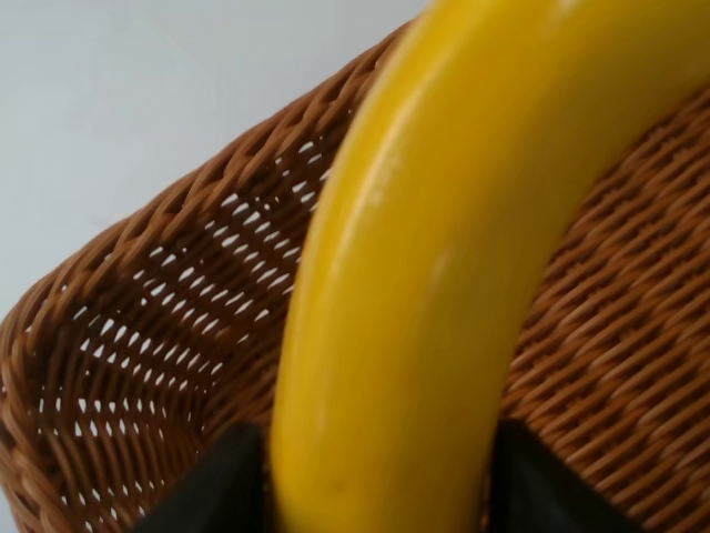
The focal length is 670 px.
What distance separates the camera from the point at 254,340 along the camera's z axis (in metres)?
0.23

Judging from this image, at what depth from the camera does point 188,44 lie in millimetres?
283

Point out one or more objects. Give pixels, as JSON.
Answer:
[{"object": "banana", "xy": [422, 222]}]

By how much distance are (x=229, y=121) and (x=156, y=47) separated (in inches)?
1.99

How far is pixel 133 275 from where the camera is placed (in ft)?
0.60

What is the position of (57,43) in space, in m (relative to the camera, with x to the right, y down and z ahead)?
(-0.130, -0.100, 0.296)

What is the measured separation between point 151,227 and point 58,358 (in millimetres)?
41

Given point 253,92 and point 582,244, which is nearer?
point 582,244

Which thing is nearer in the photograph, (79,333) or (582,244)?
(79,333)

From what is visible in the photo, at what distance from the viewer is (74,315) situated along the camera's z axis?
0.18 metres

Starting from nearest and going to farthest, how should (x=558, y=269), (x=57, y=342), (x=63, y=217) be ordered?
(x=57, y=342)
(x=558, y=269)
(x=63, y=217)

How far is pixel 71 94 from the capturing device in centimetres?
28.7

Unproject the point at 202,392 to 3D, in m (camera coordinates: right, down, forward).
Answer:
(-0.051, 0.041, 0.227)

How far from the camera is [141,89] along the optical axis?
0.923 feet

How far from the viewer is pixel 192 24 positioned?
28.5 centimetres

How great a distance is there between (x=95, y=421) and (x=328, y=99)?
110 mm

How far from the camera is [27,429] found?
0.515ft
